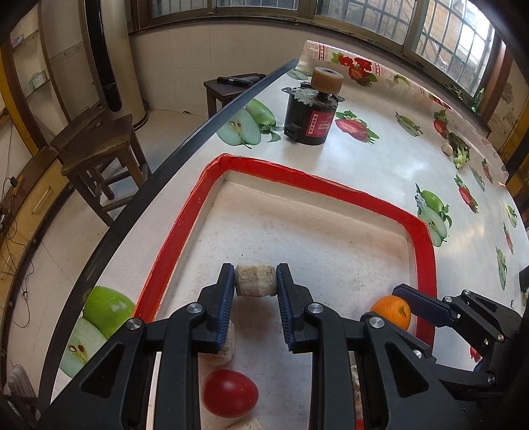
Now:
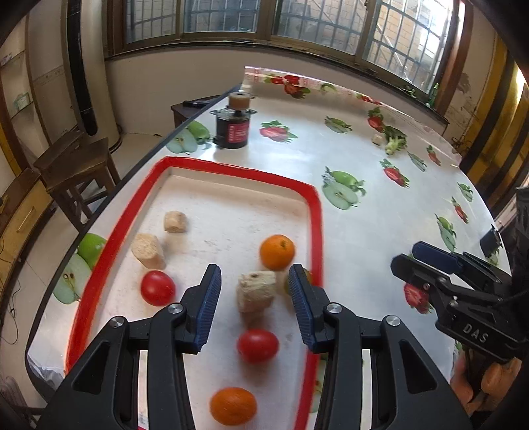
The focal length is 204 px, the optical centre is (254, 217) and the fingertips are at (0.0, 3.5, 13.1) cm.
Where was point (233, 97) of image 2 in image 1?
[320, 74]
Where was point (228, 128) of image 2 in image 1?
[310, 116]
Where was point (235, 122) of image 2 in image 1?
[319, 110]
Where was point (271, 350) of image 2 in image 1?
out of view
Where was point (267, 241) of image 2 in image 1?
[381, 307]
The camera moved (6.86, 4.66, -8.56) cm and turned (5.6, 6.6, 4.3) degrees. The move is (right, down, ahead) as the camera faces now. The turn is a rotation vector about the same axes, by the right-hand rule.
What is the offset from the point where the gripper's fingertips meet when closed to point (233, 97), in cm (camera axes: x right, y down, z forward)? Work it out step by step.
In image 1: (320, 74)
Lens distortion: too large to triangulate
Depth ≈ 26.6 cm
Right of the camera ≈ -3.1 cm
Down from the camera ≈ -17.8 cm
Offset = (right, down, depth) − fingertips = (-3.1, -17.8, 26.6) − (0.0, 3.5, 13.1) = (-3.1, -21.3, 13.5) cm
Between the fingers? no
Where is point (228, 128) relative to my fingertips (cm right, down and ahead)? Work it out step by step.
In image 1: (310, 116)
Lens distortion: too large to triangulate
Depth ≈ 29.7 cm
Right of the camera ≈ -4.0 cm
Down from the camera ≈ -13.9 cm
Offset = (right, down, depth) − fingertips = (-4.0, -13.9, 29.7) − (0.0, 3.5, 13.1) = (-4.0, -17.4, 16.6) cm
Between the fingers? no
